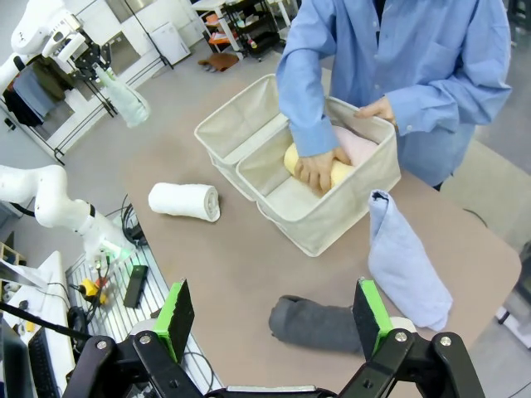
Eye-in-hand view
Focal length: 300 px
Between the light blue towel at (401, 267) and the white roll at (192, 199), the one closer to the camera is the light blue towel.
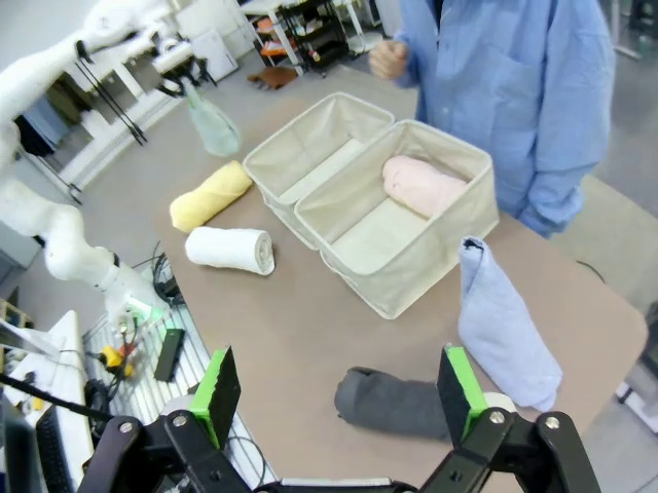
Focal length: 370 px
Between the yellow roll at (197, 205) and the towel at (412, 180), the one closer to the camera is the towel.
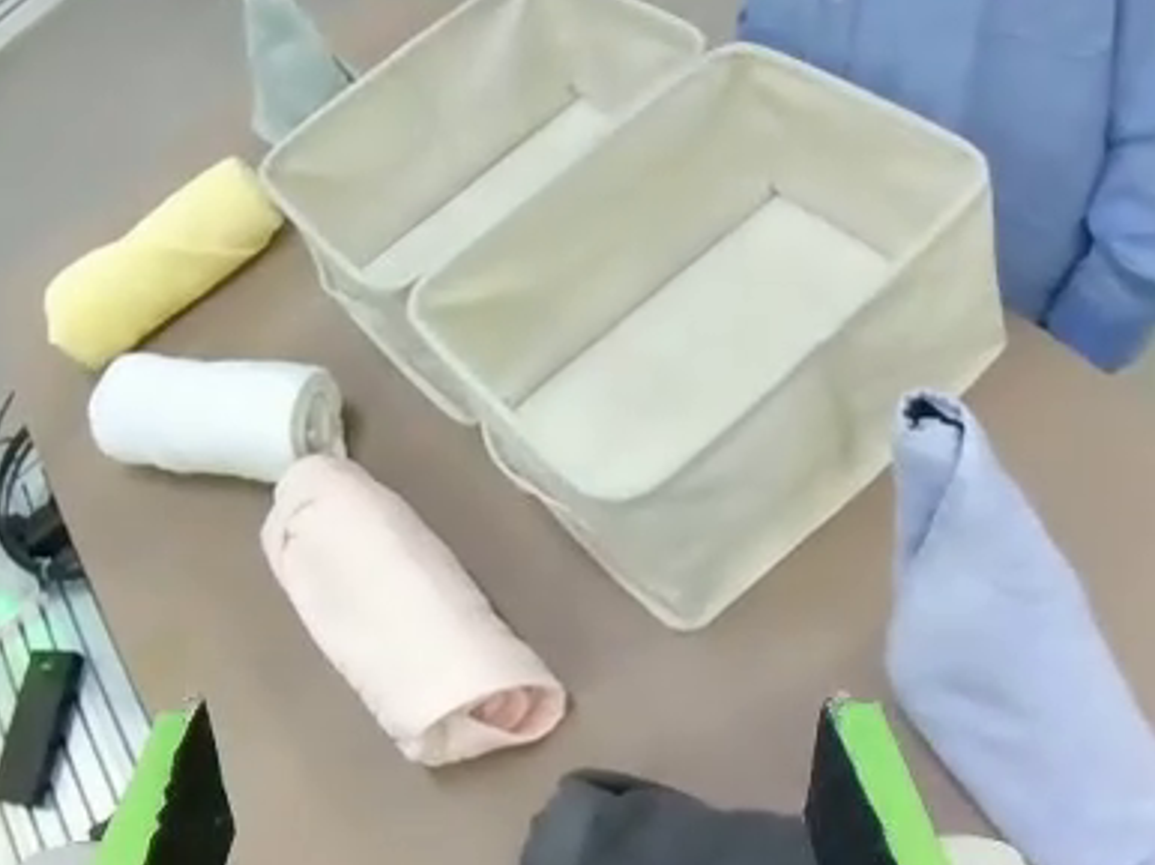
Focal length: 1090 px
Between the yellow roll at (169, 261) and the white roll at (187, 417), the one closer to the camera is the white roll.
